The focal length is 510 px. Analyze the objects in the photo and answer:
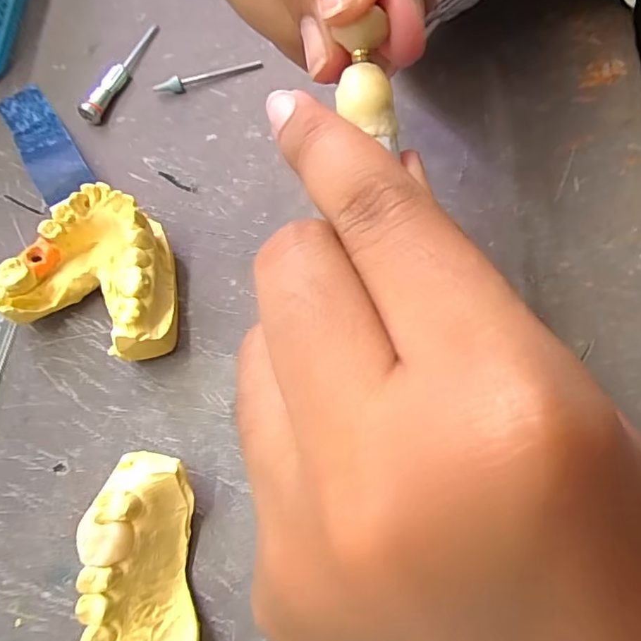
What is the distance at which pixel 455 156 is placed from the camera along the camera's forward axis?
0.703 ft

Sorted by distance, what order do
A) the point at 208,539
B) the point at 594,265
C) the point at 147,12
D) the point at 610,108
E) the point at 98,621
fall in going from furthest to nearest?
the point at 147,12
the point at 610,108
the point at 594,265
the point at 208,539
the point at 98,621

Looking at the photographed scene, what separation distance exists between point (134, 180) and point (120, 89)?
1.91 inches

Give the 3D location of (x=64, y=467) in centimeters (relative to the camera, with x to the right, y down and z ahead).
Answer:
(-8.8, 5.1, 18.3)

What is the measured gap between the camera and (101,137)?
0.233 m

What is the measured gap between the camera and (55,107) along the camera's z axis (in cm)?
24.1

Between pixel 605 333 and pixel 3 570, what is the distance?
22.2 cm

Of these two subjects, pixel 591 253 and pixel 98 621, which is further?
pixel 591 253

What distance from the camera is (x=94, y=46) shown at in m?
0.252

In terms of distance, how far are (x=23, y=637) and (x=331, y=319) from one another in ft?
0.537

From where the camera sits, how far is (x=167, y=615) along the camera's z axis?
0.153 meters

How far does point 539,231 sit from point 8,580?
0.737 feet

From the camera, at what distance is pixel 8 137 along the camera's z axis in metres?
0.237

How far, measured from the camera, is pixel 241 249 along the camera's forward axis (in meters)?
0.207

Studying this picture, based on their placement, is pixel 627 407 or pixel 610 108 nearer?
pixel 627 407

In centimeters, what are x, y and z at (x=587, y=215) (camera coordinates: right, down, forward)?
(10.8, -4.2, 19.9)

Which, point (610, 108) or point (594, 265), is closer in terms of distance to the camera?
point (594, 265)

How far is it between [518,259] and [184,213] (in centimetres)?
13.6

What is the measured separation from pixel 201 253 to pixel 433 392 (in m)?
0.162

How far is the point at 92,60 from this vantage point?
24.9 cm

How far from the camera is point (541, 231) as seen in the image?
198mm

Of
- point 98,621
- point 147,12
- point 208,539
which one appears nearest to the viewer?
point 98,621

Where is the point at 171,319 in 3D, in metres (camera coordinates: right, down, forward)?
(-0.053, 0.000, 0.188)
